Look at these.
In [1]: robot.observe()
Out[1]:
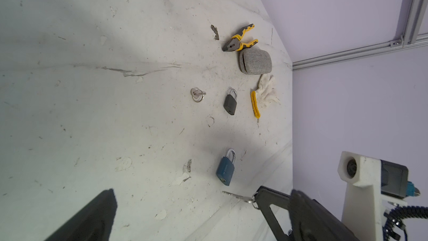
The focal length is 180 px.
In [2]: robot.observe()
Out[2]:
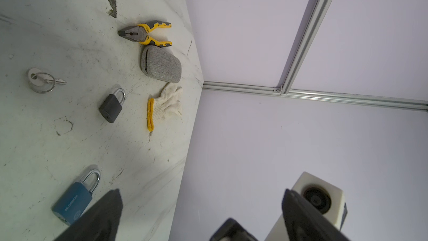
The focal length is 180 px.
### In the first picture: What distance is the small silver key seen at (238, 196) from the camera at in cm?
About 37.1 cm.

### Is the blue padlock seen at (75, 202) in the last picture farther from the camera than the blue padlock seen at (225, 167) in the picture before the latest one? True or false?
False.

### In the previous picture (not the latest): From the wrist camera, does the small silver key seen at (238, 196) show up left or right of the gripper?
Right.

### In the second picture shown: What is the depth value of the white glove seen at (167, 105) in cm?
About 45.6 cm.

